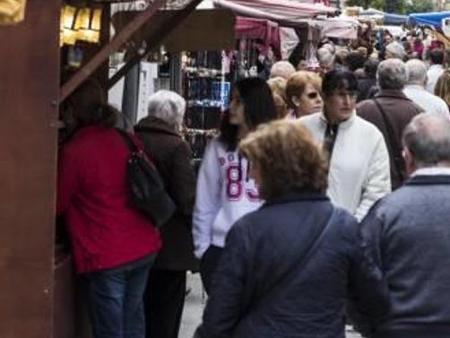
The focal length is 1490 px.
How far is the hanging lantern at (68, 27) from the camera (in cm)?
929.7
